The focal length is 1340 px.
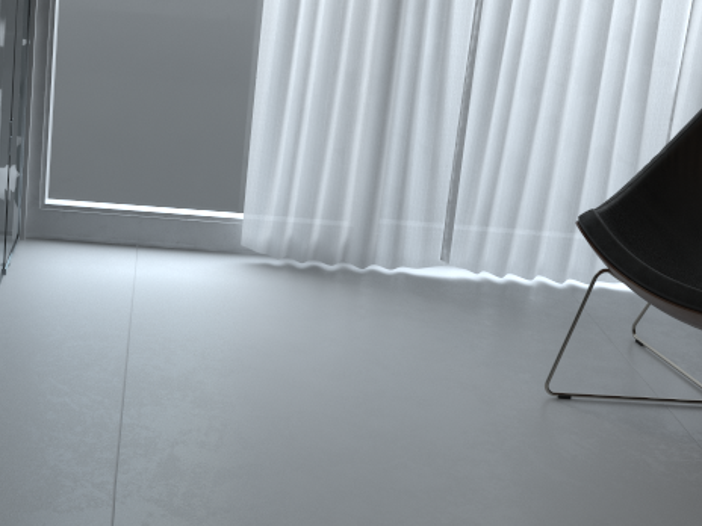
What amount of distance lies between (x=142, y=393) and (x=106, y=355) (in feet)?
0.74

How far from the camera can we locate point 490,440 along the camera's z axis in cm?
300

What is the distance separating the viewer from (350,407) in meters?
3.07

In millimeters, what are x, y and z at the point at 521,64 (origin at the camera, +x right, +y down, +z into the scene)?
(492, -581, 3954)

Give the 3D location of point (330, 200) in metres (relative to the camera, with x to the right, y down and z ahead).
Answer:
(-0.06, -0.19, 3.98)

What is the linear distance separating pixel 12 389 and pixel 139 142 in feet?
4.06

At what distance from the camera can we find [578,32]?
155 inches

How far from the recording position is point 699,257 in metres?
3.38

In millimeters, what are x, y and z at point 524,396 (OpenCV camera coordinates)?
(405, 316, 3265)

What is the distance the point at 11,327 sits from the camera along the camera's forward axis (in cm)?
327

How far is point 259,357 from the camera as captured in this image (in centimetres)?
329

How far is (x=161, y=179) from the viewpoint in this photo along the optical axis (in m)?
4.02

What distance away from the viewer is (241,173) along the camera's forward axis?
4.04 m

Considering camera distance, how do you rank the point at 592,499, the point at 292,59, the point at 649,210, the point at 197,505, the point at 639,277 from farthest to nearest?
the point at 292,59 > the point at 649,210 > the point at 639,277 > the point at 592,499 > the point at 197,505

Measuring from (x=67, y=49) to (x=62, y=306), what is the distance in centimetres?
85

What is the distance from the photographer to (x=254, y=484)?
2.66 metres

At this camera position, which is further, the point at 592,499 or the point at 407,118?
the point at 407,118

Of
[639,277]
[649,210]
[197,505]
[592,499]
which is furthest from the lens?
[649,210]

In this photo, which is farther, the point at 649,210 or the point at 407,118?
the point at 407,118

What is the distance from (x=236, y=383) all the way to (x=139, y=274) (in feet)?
2.53

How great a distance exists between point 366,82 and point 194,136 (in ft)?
1.78

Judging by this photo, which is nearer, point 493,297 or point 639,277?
point 639,277

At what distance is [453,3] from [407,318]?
0.92 metres
